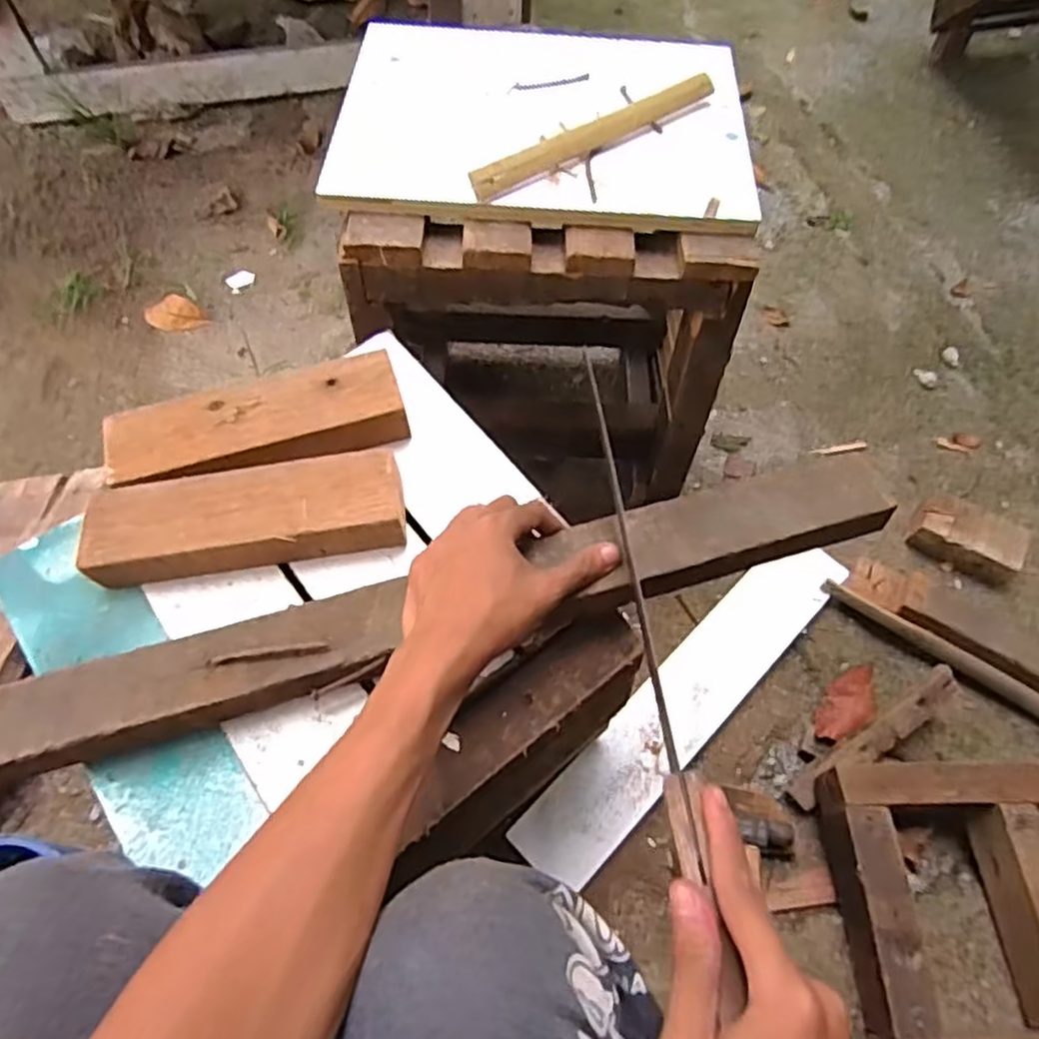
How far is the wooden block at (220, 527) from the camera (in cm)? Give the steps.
Endpoints: (77, 548), (404, 498)
Actual size ≈ 22.4 cm
Size in the image = √((404 - 77)² + (548 - 498)²) = 331 px
Focal length ≈ 710 px
Distance = focal length · actual size / size in the image = 710 · 22.4 / 331 = 48.0 cm
